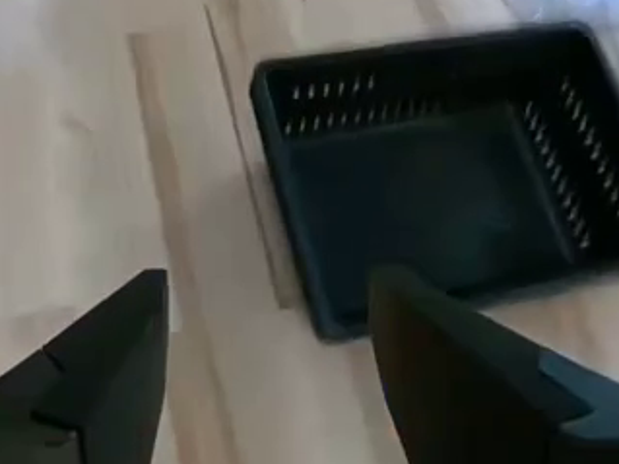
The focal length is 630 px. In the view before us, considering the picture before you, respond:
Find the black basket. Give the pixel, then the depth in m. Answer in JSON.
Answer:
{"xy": [460, 183], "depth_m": 0.309}

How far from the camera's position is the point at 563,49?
287 mm

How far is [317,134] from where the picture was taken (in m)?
0.298

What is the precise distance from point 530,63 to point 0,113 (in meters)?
0.248

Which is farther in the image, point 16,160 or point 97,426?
point 16,160

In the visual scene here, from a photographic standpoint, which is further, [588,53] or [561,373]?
[588,53]

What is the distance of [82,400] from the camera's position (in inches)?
2.40

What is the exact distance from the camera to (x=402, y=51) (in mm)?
263

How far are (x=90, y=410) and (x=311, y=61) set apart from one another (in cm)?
21.4

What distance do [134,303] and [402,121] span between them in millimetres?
240

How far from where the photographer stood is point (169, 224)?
0.947ft

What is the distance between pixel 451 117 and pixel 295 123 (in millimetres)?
82

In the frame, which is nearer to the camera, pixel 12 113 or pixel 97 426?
pixel 97 426

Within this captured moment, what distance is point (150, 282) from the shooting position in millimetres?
98

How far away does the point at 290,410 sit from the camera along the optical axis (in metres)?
0.275

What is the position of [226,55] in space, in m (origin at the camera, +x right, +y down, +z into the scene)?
(-0.044, -0.092, 0.323)

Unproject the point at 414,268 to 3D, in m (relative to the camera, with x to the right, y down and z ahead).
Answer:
(0.045, 0.016, 0.289)

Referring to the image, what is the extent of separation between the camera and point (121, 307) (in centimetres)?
8.6
